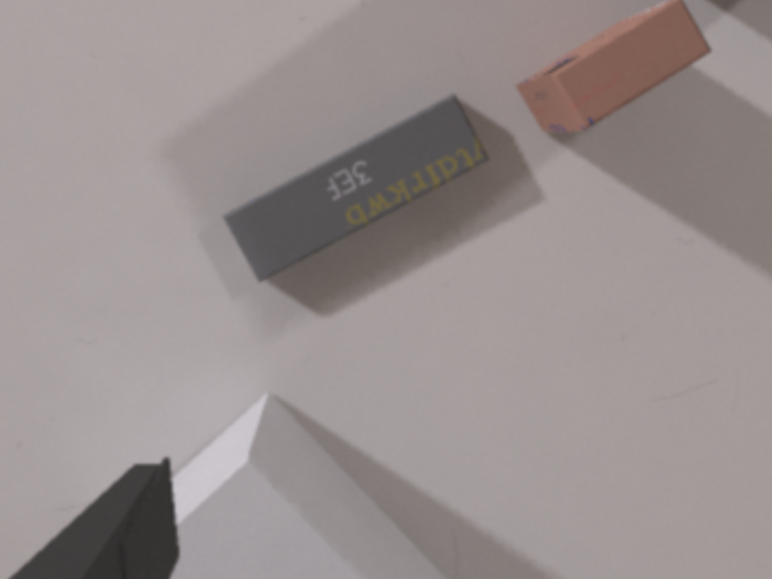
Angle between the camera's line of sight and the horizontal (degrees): 82
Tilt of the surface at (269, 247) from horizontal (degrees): 0
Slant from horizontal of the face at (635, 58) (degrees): 0
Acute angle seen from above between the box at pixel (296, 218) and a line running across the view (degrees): 28
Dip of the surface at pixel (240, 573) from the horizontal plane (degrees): 0
